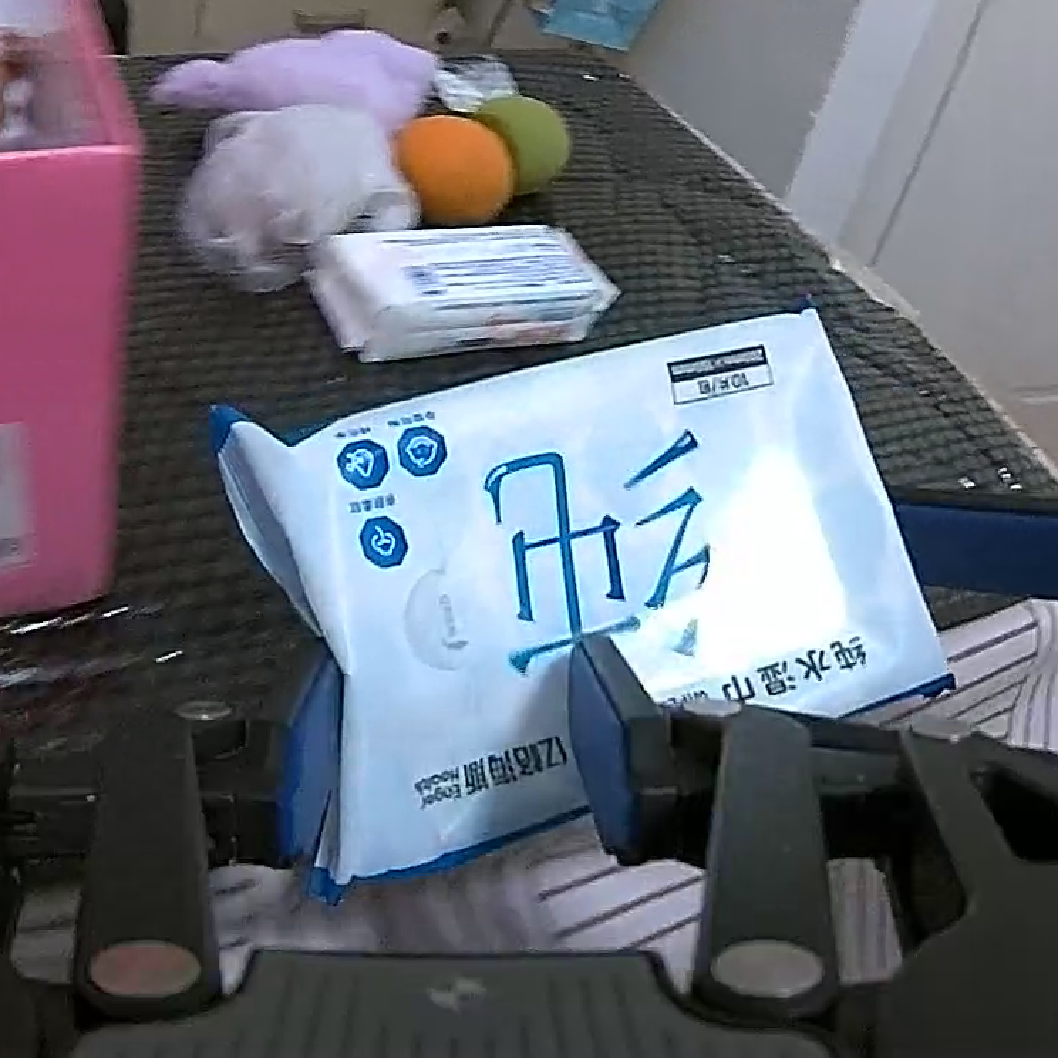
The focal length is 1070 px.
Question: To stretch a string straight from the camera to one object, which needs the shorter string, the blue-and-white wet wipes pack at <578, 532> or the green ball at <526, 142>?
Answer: the blue-and-white wet wipes pack

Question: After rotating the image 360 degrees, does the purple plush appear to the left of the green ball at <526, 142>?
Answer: yes

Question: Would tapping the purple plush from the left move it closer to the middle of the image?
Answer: yes

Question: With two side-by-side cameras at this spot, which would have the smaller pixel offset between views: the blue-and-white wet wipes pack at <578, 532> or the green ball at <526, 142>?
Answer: the green ball

